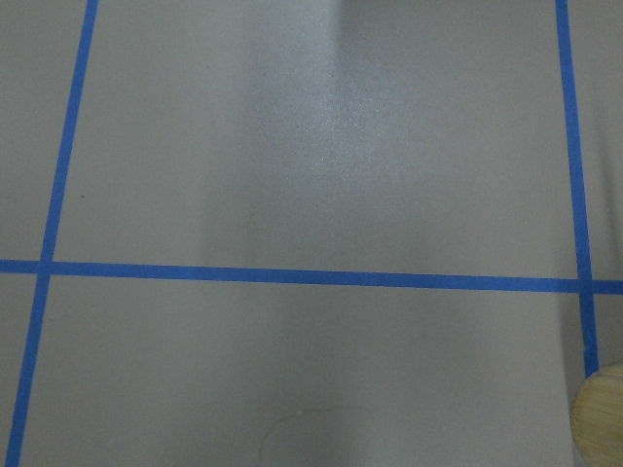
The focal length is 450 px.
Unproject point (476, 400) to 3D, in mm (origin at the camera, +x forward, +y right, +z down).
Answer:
(312, 113, 117)

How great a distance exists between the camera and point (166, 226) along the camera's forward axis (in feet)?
1.130

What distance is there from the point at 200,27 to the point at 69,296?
24.1 cm

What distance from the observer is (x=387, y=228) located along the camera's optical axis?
1.110 ft

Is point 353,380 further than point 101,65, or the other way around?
point 101,65

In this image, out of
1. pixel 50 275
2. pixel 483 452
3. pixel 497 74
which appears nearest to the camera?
pixel 483 452

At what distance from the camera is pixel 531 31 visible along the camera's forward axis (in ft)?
1.209

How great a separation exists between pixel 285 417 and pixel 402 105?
0.252 m

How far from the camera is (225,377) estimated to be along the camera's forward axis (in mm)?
320

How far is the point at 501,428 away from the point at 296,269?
0.588 feet

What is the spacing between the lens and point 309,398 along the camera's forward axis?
31.5cm

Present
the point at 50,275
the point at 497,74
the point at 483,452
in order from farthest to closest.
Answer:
the point at 497,74 > the point at 50,275 > the point at 483,452

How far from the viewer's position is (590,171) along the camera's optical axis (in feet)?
1.123

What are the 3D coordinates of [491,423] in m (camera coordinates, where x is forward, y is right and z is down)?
(0.308, 0.122, 0.132)

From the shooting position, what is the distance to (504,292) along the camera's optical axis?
0.326 meters

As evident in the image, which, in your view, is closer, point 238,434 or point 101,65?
point 238,434

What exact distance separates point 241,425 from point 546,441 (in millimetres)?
208

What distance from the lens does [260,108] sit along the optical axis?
36.2 centimetres

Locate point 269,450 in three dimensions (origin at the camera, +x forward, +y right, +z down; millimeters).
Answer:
(309, -30, 151)

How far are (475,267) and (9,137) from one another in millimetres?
381

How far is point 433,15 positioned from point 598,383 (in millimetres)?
305

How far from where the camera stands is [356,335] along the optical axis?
12.72 inches
